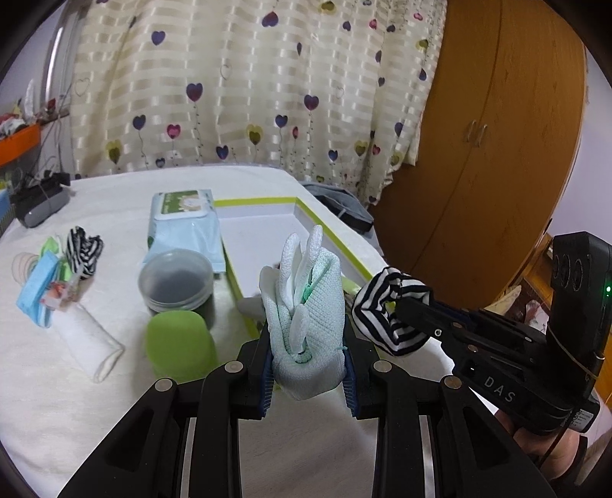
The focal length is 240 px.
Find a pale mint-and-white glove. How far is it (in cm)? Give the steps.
Location: (306, 306)
Edge pixels: (264, 318), (344, 309)
Size in the image = sqrt((344 - 264)^2 + (318 - 309)^2) = 81 px
Real size ≈ 3.4 cm
Depth = focal length * real size / size in the image = 240 * 3.4 / 81 = 10.1 cm
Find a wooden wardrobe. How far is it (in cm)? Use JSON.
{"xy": [477, 153], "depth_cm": 64.2}
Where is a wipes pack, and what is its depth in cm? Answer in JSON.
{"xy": [183, 222], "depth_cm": 22.4}
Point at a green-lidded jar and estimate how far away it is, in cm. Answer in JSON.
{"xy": [179, 344], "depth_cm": 13.3}
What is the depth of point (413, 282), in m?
0.154
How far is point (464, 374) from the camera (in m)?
0.095
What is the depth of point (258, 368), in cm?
7.9
